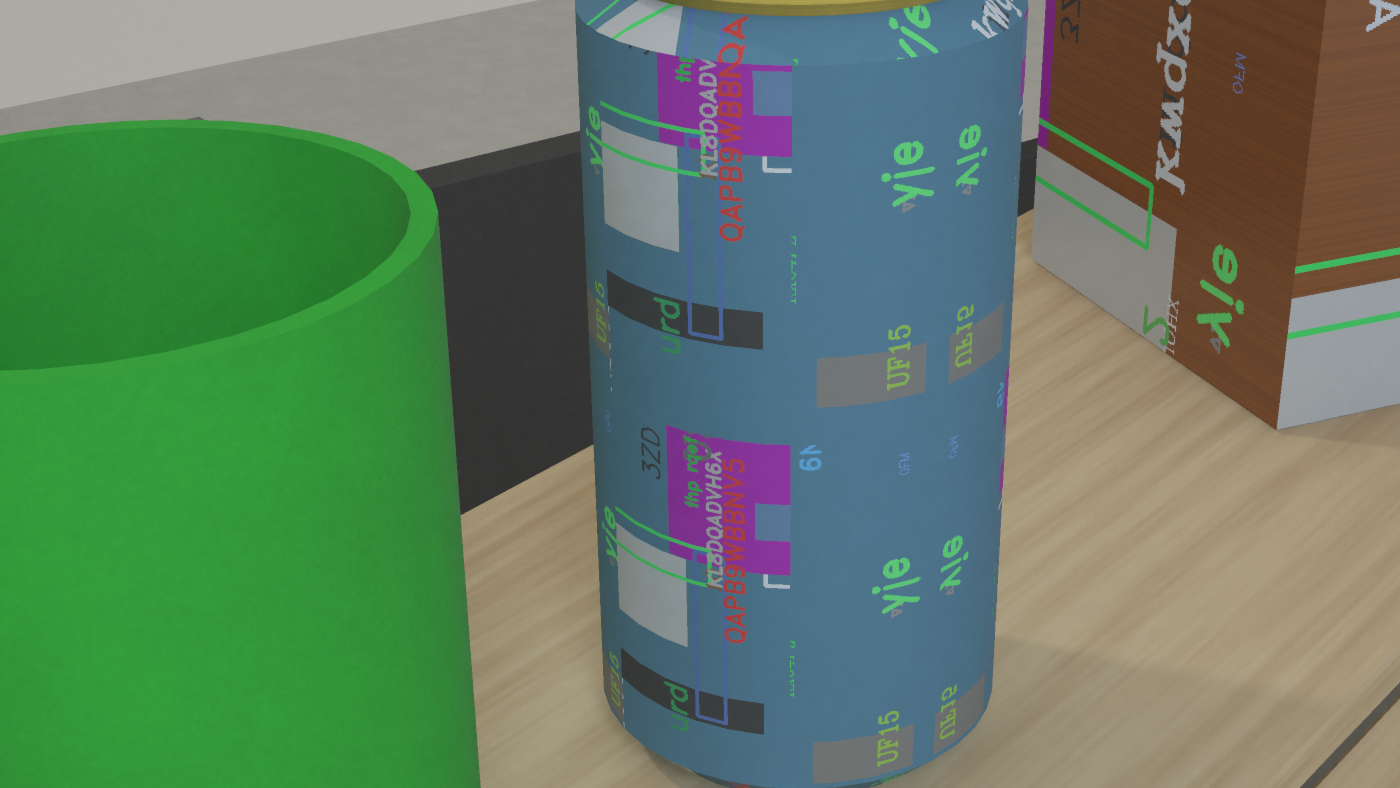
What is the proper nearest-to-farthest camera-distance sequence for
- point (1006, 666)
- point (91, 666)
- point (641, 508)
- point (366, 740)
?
point (91, 666)
point (366, 740)
point (641, 508)
point (1006, 666)

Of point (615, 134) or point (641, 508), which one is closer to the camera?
point (615, 134)

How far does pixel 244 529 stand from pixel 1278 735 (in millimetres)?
185

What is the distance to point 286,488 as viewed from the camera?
21.4cm

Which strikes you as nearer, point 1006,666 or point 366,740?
point 366,740

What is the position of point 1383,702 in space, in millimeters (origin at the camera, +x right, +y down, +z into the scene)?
(181, 82, 566)

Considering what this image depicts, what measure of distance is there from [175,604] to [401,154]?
4306 millimetres

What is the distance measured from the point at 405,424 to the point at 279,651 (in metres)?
0.027

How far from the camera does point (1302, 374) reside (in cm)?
42.1

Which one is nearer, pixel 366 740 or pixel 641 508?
pixel 366 740

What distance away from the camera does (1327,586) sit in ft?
1.220

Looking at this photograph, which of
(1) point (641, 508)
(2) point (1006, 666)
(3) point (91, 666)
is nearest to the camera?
(3) point (91, 666)

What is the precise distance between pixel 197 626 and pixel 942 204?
11.4 cm

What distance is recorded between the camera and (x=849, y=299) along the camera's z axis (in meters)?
0.278

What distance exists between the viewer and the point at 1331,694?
342 millimetres

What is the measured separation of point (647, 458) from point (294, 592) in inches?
3.43

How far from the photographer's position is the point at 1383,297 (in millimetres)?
420

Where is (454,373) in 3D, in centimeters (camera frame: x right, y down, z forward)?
(-9.1, -0.8, 79.2)

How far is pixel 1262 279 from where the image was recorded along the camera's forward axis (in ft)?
1.377

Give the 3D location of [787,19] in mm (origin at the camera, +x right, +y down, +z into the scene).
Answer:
(11, -47, 266)

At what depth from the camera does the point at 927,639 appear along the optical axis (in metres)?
0.307

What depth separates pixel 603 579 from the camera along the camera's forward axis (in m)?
0.323

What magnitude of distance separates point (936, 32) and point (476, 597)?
0.149 m
